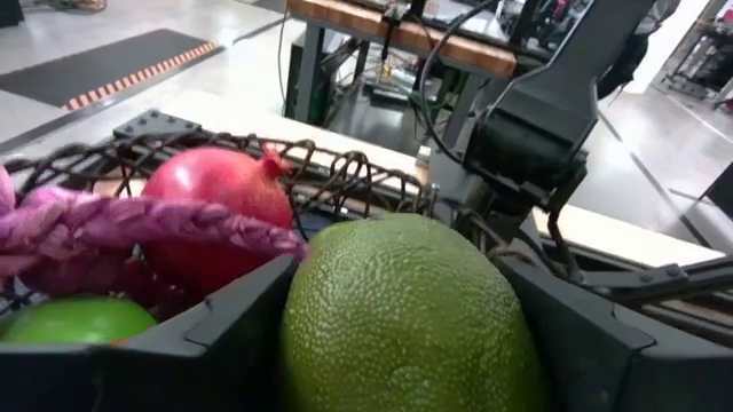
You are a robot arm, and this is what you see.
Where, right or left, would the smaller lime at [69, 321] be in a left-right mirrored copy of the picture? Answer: right
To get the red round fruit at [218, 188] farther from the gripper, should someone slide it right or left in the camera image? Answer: left
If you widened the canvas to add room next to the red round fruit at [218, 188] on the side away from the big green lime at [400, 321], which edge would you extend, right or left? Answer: left
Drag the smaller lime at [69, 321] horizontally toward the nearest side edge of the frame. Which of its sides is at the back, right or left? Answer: right
